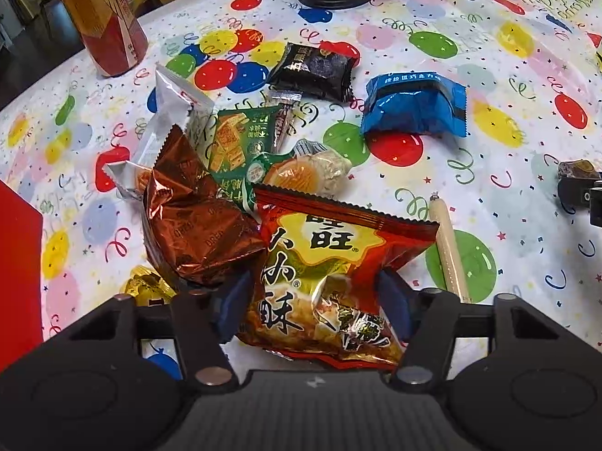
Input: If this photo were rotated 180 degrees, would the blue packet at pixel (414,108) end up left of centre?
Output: yes
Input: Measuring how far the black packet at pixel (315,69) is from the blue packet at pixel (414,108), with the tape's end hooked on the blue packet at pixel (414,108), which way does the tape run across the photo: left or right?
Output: left
